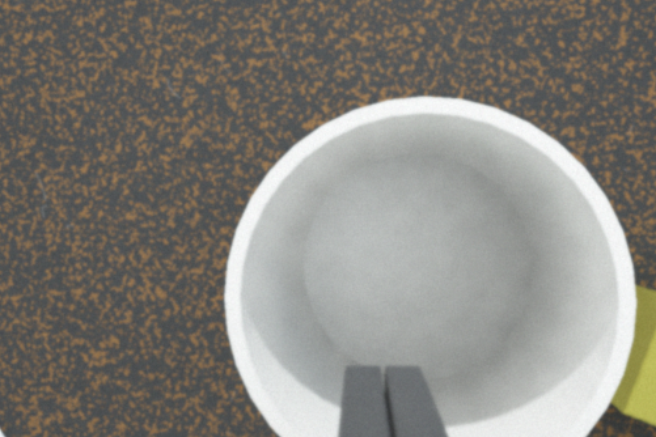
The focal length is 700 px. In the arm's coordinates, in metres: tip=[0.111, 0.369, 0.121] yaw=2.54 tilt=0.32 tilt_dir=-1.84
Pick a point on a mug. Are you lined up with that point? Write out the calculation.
Mug: at (434, 280)
Going straight down, the gripper lands at: (392, 315)
Gap right in the picture: about 0.014 m
Gap up in the picture: about 0.012 m
Picture right, in the arm's axes = (cos(yaw), sin(yaw)) = (cos(2.54), sin(2.54)) = (-0.824, 0.566)
Picture up, in the arm's axes = (-sin(yaw), cos(yaw)) = (-0.566, -0.824)
Move = gap right * picture right + gap up * picture up = 0.014 * (-0.824, 0.566) + 0.012 * (-0.566, -0.824) = (-0.018, -0.002) m
Target = tip + move = (0.111, 0.369) + (-0.018, -0.002) = (0.093, 0.367) m
Distance to move = sqrt((-0.018)^2 + (-0.002)^2) = 0.018 m
Lined up (within 0.02 m)? 0.018 < 0.02, so yes
